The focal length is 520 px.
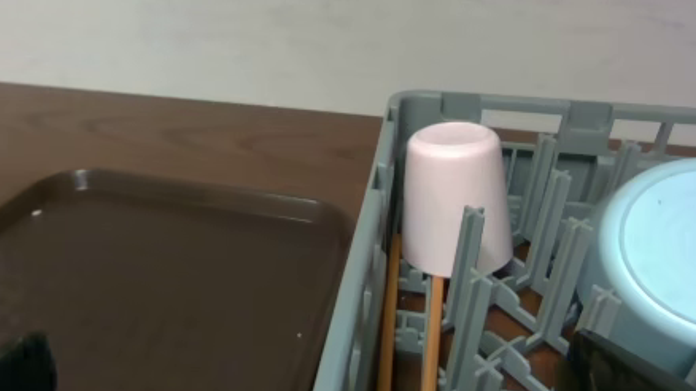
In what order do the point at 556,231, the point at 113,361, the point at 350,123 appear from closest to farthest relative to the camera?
1. the point at 113,361
2. the point at 556,231
3. the point at 350,123

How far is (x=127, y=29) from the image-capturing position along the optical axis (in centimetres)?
63.9

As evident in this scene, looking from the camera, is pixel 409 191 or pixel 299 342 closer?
pixel 299 342

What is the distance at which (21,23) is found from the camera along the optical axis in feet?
2.178

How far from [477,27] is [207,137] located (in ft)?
1.046

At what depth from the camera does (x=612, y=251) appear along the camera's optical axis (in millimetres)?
276

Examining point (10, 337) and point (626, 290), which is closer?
point (626, 290)

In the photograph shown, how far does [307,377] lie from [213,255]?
0.447 ft

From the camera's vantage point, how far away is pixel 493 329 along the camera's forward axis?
33.4 cm

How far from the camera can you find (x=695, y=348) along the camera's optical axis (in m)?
0.254

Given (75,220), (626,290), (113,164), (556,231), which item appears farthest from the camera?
(113,164)

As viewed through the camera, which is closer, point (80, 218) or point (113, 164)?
point (80, 218)

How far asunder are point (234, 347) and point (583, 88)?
467 millimetres

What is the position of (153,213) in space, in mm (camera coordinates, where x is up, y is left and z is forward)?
(-16, 169, 435)

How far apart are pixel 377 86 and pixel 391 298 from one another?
34.6 cm

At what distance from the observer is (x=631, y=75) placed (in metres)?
0.563

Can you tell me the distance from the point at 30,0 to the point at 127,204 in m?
0.404

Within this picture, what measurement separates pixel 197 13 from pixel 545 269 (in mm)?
487

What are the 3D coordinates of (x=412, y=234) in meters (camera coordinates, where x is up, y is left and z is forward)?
(-0.026, -0.042, 0.353)

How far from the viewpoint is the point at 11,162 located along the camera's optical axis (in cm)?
50.7

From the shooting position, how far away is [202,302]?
0.347 metres

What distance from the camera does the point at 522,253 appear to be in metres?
0.403

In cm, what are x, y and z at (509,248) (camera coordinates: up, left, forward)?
(-3.6, -10.7, 35.8)
